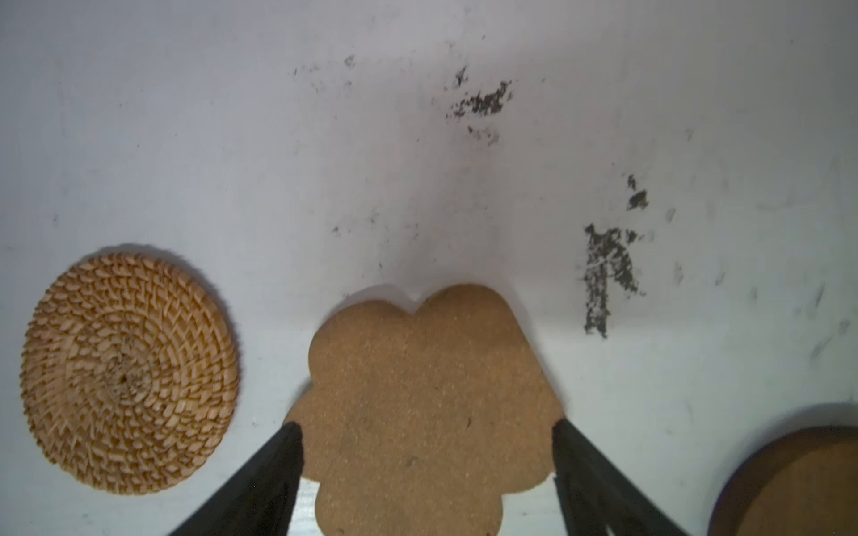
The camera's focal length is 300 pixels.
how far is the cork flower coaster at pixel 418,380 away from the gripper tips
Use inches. ~1.6in
